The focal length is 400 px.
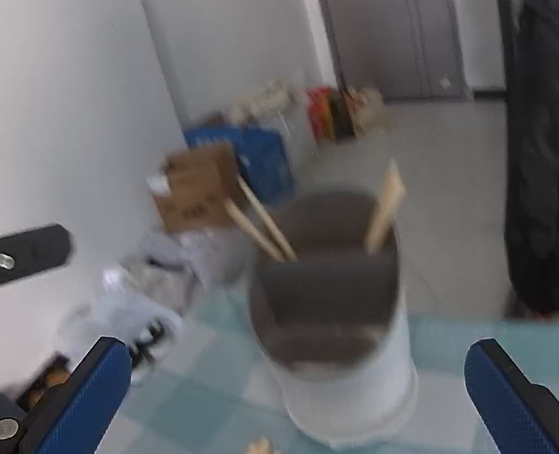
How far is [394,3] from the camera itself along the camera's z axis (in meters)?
2.10

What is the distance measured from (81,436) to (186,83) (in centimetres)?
156.9

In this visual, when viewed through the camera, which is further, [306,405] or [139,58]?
[139,58]

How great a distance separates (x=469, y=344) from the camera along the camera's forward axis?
338mm

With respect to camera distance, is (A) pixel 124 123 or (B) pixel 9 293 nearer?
(B) pixel 9 293

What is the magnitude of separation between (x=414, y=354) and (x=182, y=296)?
0.93m

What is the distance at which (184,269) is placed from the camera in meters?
1.27

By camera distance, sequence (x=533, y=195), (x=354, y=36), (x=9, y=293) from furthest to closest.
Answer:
1. (x=354, y=36)
2. (x=9, y=293)
3. (x=533, y=195)

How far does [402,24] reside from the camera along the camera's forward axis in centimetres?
215.4

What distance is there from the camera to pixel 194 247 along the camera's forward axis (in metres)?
1.22

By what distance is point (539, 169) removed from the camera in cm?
38.7

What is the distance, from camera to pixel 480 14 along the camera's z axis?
187.5 centimetres

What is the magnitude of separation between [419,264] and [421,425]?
0.85 metres

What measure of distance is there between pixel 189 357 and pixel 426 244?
912mm

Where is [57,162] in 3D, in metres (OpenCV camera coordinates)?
(-0.640, -0.182, 1.017)

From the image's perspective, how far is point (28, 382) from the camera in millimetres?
916

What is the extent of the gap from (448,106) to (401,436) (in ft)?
7.49

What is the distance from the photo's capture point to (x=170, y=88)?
1410 millimetres

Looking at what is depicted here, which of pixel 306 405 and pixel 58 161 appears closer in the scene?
pixel 306 405

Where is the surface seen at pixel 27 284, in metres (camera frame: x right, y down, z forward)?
(-0.698, 0.158, 0.946)

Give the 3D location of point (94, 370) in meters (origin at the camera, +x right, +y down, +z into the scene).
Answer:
(-0.046, 0.035, 0.087)

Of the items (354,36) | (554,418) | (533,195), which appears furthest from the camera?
(354,36)

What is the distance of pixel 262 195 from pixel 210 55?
0.67 meters
